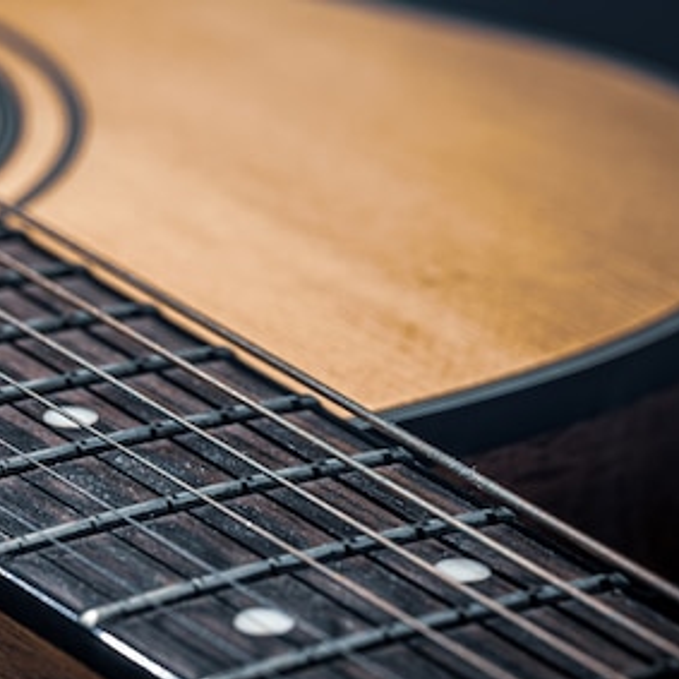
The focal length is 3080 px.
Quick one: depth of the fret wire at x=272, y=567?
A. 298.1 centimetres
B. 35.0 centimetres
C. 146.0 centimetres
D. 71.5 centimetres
B
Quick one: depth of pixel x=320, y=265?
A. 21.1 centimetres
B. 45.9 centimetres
B
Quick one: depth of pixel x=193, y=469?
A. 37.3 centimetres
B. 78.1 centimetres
A
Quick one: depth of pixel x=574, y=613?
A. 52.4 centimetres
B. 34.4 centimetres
B
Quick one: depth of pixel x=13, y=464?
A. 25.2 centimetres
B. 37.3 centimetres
B
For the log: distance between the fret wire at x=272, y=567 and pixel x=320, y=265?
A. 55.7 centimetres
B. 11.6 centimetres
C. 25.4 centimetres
B
